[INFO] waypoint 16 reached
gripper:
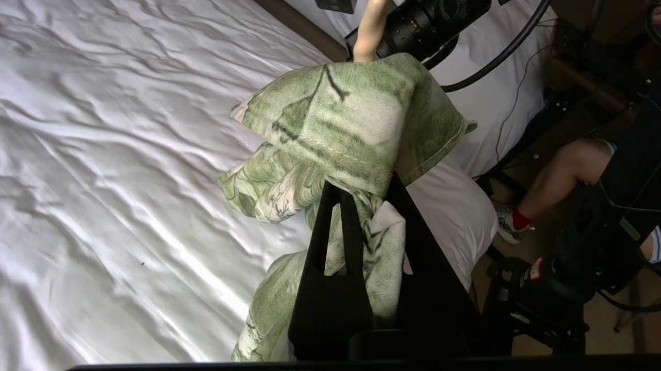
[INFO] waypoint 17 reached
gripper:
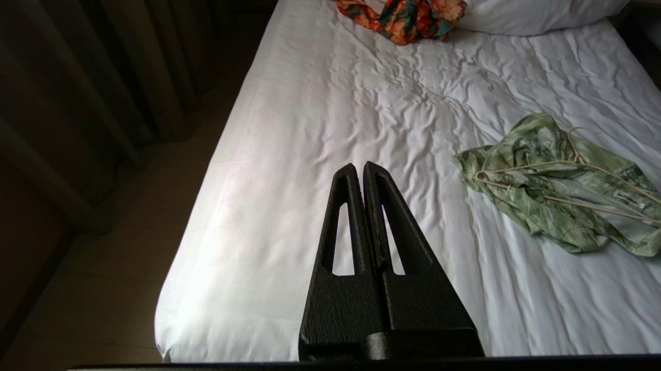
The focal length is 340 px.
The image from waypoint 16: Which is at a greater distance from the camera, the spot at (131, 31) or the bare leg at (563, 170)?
the bare leg at (563, 170)
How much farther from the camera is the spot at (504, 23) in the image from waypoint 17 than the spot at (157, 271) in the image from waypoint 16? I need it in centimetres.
66.1 cm
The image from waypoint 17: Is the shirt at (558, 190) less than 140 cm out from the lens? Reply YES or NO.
YES
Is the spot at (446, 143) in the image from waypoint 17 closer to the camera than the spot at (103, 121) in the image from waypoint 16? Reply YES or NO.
NO
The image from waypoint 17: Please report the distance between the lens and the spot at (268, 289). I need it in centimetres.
around 54.0 cm
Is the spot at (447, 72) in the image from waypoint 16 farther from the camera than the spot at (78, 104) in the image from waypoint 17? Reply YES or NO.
YES
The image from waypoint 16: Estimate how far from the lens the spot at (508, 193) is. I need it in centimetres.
around 160.0 cm
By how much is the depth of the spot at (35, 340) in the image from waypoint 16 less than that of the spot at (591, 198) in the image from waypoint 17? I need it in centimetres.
35.3 cm
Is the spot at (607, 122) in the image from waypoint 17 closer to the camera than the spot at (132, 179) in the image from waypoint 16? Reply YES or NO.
NO
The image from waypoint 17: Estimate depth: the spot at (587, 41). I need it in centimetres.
around 105.6 cm
